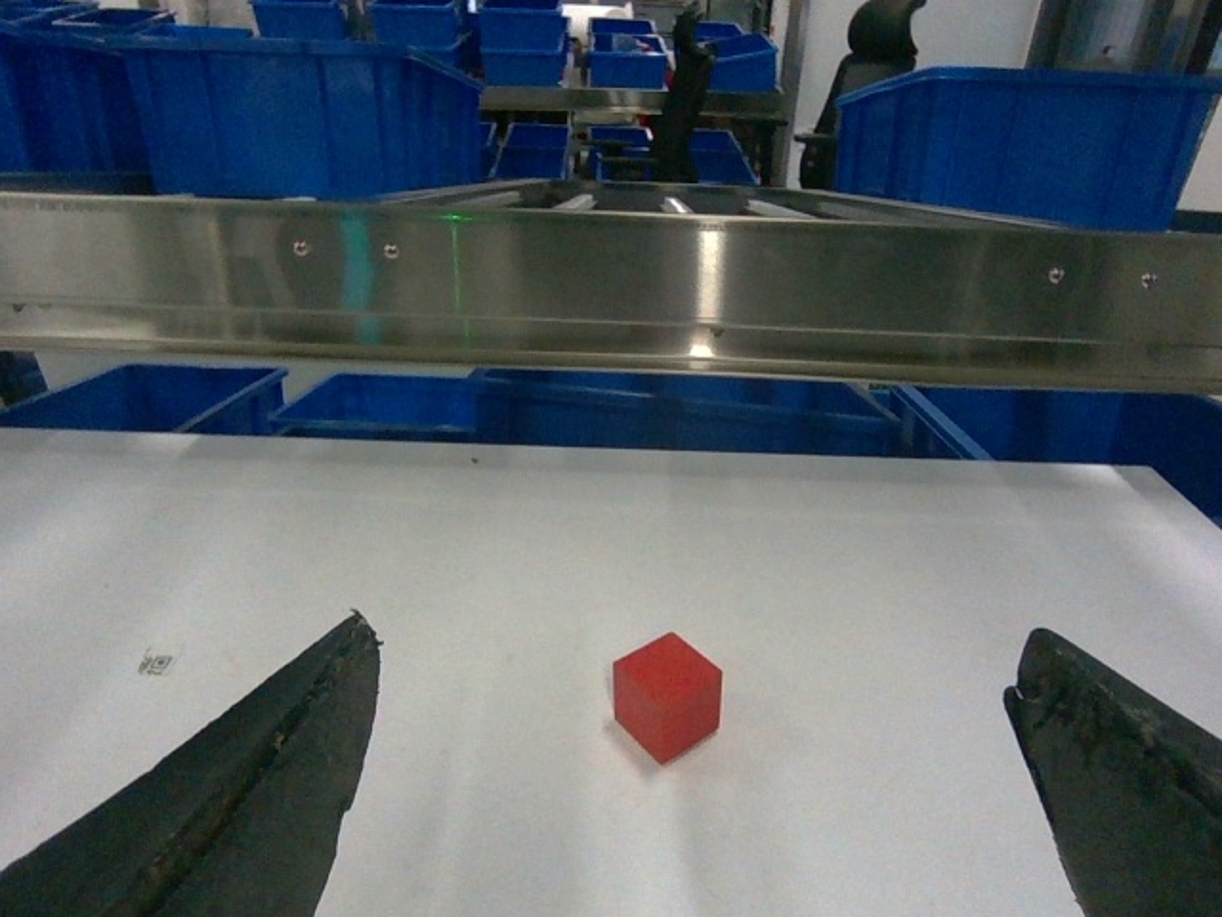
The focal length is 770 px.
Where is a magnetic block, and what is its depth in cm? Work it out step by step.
Pixel: (665, 698)
Edge pixels: (626, 653), (709, 736)
Size in the image = sqrt((709 - 626)^2 + (736 - 653)^2) = 117 px
Real size: about 5.2 cm
Depth = focal length * real size / size in the image = 770 * 5.2 / 117 = 34.2 cm
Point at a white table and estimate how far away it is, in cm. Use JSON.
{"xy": [862, 556], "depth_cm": 47.5}
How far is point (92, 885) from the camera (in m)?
0.06
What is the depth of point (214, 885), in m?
0.07
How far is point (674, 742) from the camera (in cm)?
33.1
